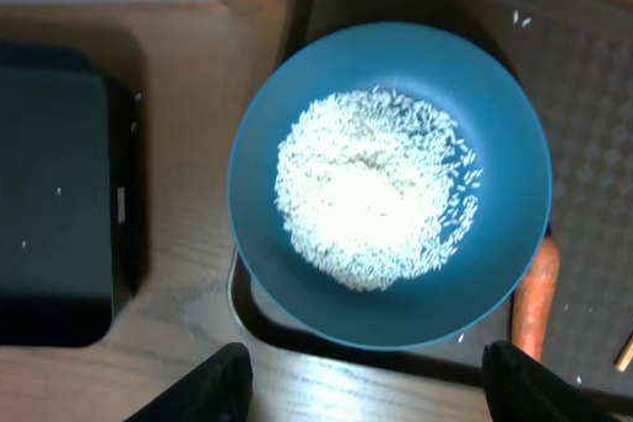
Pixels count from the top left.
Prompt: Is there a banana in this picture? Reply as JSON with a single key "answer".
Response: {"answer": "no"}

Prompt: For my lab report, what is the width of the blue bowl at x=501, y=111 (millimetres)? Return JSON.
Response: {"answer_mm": 207}

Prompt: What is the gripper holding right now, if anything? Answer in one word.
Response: Nothing

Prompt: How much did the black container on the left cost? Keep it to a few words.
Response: Can't tell from the photo

